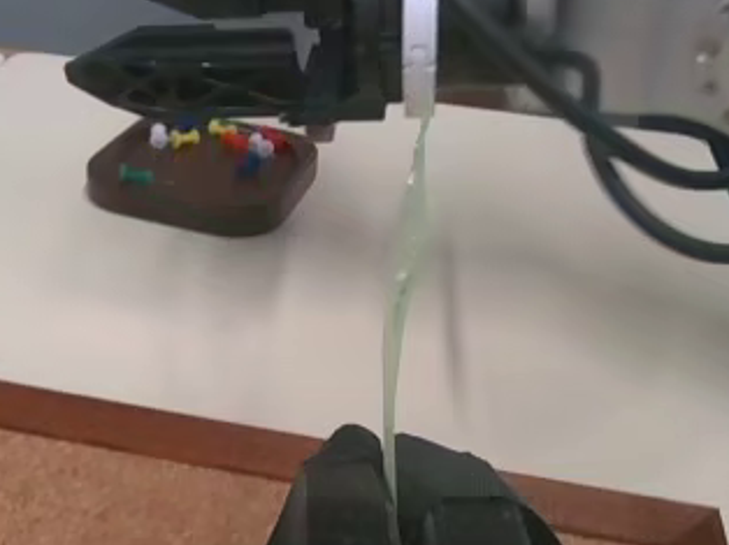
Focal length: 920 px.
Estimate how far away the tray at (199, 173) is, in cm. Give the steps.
True size ≈ 9.6 cm
Edges: (93, 156), (306, 191)
Size in pixels = √((306 - 93)² + (191 - 156)²) = 216 px
Distance from the camera = focal length × true size / size in pixels = 920 × 9.6 / 216 = 40.9 cm
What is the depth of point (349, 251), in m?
0.371
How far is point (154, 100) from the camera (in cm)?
29.2
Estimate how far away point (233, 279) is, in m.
0.349
